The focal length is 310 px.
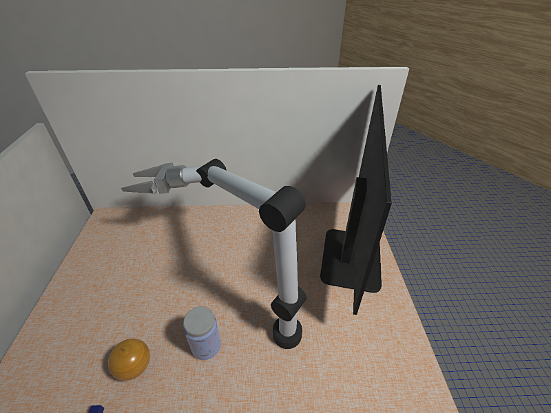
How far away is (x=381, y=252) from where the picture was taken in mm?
973

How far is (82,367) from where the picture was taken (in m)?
0.712

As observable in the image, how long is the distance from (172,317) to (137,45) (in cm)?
226.1

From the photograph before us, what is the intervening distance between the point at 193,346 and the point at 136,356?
0.118 metres

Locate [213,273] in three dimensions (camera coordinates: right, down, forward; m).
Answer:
(-0.179, 0.195, 0.912)

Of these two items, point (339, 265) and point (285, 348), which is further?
point (339, 265)

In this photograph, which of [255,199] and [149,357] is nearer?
[255,199]

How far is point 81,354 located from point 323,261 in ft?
2.147

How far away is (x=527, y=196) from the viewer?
2.321 meters

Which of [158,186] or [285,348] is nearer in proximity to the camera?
[285,348]

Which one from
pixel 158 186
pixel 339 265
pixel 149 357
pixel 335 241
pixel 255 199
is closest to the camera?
pixel 255 199

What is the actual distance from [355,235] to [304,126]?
0.362 m

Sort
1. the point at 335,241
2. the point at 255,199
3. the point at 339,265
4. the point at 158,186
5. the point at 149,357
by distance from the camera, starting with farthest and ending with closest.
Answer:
1. the point at 335,241
2. the point at 339,265
3. the point at 158,186
4. the point at 149,357
5. the point at 255,199

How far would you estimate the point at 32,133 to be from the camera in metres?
0.893

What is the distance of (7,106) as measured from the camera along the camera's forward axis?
2087 mm

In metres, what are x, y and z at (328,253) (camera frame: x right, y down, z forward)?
(0.162, 0.144, 0.956)

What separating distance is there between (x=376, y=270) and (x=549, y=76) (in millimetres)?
2248

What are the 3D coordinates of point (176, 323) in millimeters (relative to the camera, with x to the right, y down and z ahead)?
(-250, 295, 795)

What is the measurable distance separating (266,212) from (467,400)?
4.546 feet

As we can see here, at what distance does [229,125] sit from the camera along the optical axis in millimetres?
944

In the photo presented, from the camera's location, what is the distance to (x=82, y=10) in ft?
6.718

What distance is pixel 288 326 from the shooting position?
0.702 meters

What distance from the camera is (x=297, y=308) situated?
2.143 ft
